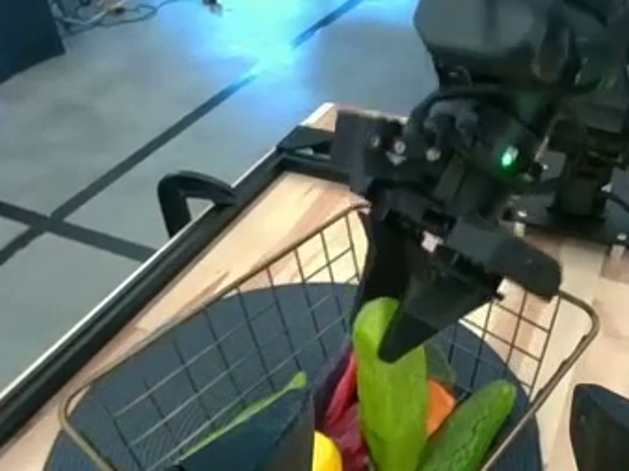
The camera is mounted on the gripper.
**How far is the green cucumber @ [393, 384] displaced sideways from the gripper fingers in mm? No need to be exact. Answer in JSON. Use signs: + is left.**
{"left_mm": 6}

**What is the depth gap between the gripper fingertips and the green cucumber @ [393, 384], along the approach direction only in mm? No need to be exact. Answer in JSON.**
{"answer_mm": 244}

